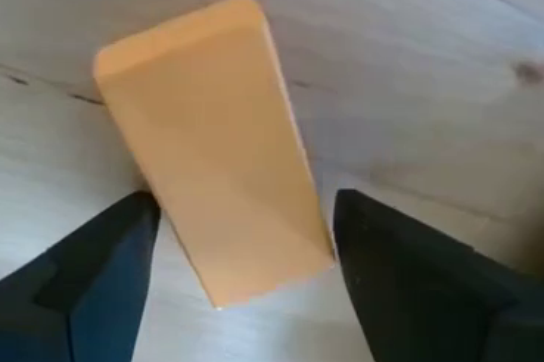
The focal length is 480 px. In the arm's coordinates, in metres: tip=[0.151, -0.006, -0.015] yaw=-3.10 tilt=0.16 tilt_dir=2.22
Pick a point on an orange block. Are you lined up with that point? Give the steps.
Orange block: pixel (205, 140)
Where the gripper would land: (249, 211)
Offset right in the image ≈ -0.011 m
Offset up in the image ≈ 0.024 m
Image right, in the arm's axes = (cos(yaw), sin(yaw)) = (cos(-3.10), sin(-3.10)) = (-0.999, -0.042)
Image up, in the arm's axes = (-sin(yaw), cos(yaw)) = (0.042, -0.999)
Move = offset right * image right + offset up * image up = -0.011 * (-0.999, -0.042) + 0.024 * (0.042, -0.999) = (0.012, -0.024) m
Target = tip + move = (0.151, -0.006) + (0.012, -0.024) = (0.163, -0.030) m
Distance to move = sqrt(0.012^2 + (-0.024)^2) = 0.027 m
Lined up (within 0.02 m)? 0.027 >= 0.02, so no
